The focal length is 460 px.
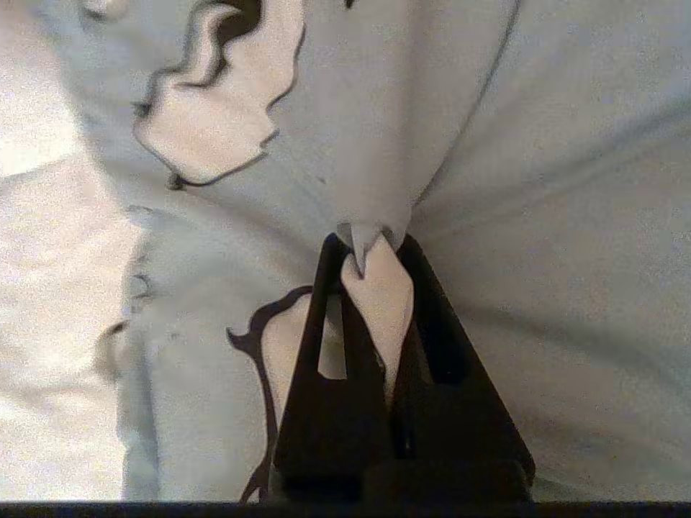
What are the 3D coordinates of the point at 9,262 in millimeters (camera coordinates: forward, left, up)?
(522, 388, -4)

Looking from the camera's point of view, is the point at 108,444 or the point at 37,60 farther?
the point at 37,60

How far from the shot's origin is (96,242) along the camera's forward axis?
490 millimetres

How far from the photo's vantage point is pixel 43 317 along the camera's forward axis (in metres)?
0.48

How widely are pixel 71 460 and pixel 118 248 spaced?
0.676 ft

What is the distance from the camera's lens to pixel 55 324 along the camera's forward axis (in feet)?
1.55

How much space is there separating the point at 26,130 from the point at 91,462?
0.38m

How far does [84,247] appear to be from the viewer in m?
0.49

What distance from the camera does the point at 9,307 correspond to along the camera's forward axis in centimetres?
50.0

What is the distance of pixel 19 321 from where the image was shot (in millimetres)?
489

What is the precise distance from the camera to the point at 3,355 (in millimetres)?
480

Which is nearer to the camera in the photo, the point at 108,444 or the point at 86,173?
the point at 108,444

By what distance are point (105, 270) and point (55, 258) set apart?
0.254ft

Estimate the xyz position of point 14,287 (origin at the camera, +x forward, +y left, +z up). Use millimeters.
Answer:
(507, 371, -32)

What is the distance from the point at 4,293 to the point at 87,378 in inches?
6.72

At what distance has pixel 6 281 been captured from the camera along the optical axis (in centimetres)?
51.3
